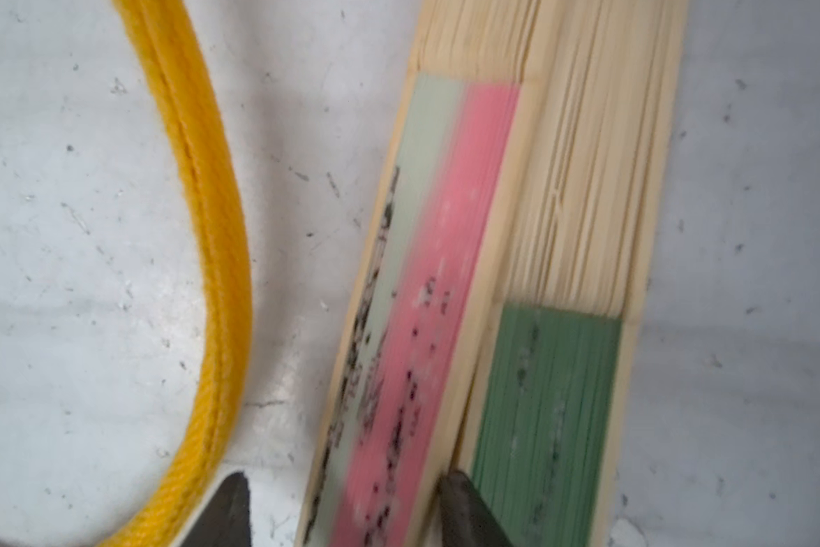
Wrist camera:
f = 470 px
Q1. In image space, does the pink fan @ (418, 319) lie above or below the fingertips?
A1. The pink fan @ (418, 319) appears above the fingertips in the image.

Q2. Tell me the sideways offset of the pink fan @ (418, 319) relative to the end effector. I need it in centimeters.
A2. Estimate: 1.3 centimeters to the right.

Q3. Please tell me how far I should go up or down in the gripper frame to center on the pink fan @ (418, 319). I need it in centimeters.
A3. The gripper's vertical error to the pink fan @ (418, 319), expressed in its own frame, is 3.2 centimeters up.

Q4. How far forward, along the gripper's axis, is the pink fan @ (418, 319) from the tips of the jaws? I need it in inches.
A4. It's 0.5 inches.

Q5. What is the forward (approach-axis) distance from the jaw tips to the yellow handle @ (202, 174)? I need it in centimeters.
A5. About 2.9 centimeters.

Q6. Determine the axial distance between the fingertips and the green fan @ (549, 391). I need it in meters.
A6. Approx. 0.006 meters.

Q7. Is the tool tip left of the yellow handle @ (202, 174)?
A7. No

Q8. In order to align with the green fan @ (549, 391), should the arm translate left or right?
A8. Right, judging by the image.

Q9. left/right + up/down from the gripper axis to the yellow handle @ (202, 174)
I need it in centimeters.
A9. It's 3.1 centimeters to the left and 5.4 centimeters up.

